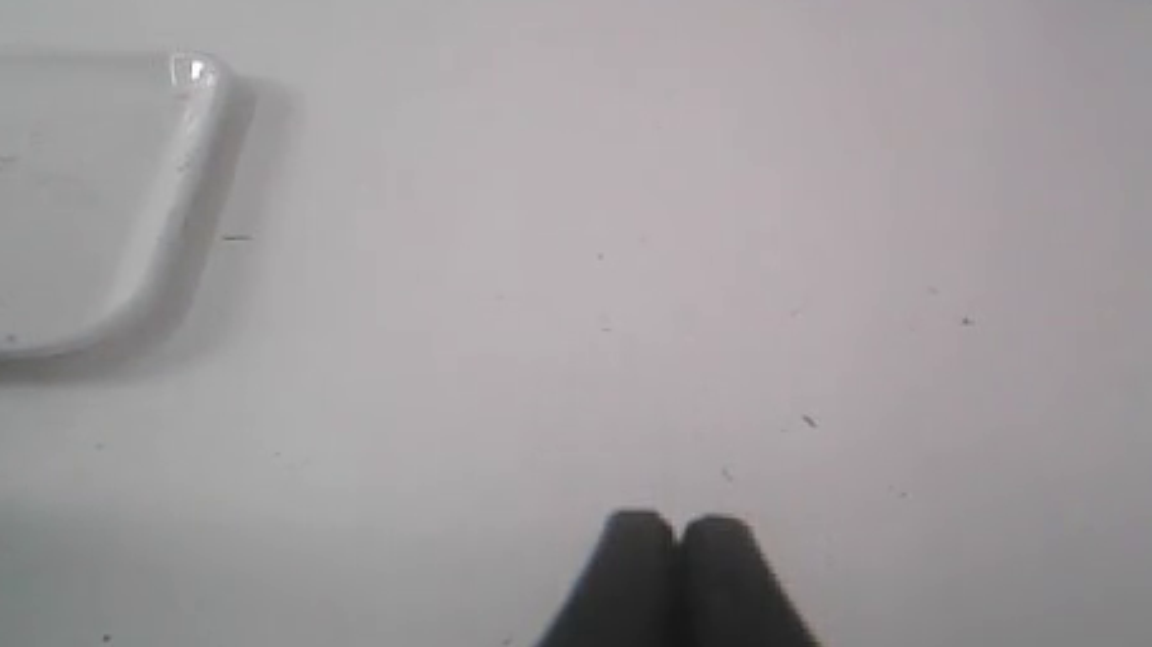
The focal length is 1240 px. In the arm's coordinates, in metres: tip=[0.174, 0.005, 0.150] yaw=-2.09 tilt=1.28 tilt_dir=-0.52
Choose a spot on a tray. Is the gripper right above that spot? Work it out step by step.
Tray: at (162, 218)
Going straight down, the gripper lands: below the image
Gap right in the image: about -0.168 m
Gap up in the image: about 0.278 m
Image right, in the arm's axes = (cos(yaw), sin(yaw)) = (cos(-2.09), sin(-2.09)) = (-0.496, -0.868)
Image up, in the arm's axes = (-sin(yaw), cos(yaw)) = (0.868, -0.496)
Move = gap right * image right + gap up * image up = -0.168 * (-0.496, -0.868) + 0.278 * (0.868, -0.496) = (0.325, 0.008) m
New position = tip + move = (0.174, 0.005) + (0.325, 0.008) = (0.499, 0.013) m
Length of the move = sqrt(0.325^2 + 0.008^2) = 0.325 m
Lined up (within 0.02 m)? 0.325 >= 0.02, so no
